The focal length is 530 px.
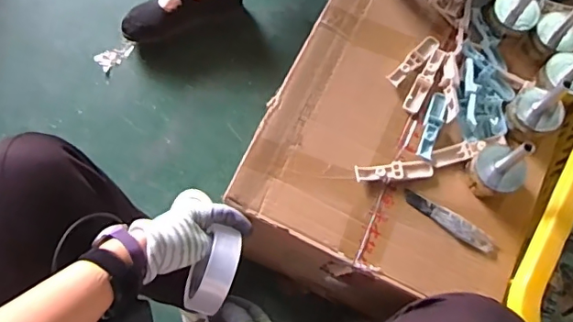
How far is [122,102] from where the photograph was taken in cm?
99.2

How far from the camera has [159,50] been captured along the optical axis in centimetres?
100.5

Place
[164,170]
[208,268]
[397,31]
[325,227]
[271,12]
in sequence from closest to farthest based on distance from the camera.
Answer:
[208,268]
[325,227]
[397,31]
[164,170]
[271,12]

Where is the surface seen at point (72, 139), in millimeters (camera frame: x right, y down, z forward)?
(-396, -39, 954)

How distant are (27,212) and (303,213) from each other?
30.9 centimetres

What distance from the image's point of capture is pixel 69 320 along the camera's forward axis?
0.45 metres

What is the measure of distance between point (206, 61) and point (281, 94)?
385 mm

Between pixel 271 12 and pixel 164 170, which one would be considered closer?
pixel 164 170

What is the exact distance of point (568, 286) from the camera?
0.87m

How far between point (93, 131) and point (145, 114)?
0.10m

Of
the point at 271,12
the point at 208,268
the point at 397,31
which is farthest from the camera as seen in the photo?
the point at 271,12

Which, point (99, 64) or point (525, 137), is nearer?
point (525, 137)

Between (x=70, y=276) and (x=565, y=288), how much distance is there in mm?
762

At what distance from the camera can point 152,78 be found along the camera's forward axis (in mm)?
1012

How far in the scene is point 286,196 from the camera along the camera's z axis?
64.6 centimetres

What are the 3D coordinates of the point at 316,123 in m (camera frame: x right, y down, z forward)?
(0.038, -0.048, 0.681)

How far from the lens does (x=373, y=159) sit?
2.211 feet

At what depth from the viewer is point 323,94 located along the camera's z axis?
0.69m

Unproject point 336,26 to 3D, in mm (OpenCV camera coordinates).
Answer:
(68, -182, 721)

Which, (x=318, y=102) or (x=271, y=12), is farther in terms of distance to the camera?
(x=271, y=12)

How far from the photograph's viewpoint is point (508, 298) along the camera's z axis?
0.60 meters

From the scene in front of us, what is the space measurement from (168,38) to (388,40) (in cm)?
46.2

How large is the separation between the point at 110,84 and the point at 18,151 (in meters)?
0.49
